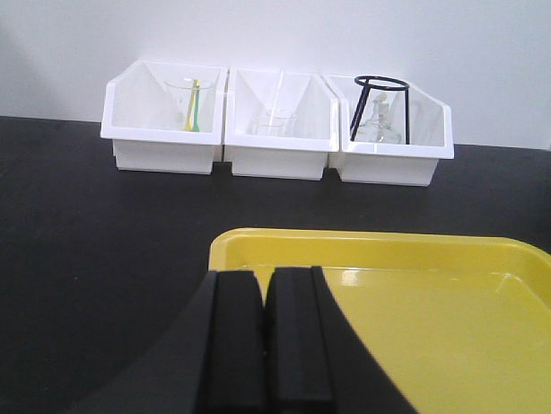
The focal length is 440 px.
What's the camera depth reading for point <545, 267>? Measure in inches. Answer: 17.0
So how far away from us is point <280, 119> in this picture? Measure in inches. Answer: 30.6
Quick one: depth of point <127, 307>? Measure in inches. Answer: 14.2
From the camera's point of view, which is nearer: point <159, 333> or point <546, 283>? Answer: point <159, 333>
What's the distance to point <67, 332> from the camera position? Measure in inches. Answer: 13.0
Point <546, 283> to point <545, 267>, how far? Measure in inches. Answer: 0.6
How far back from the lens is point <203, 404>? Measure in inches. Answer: 2.7
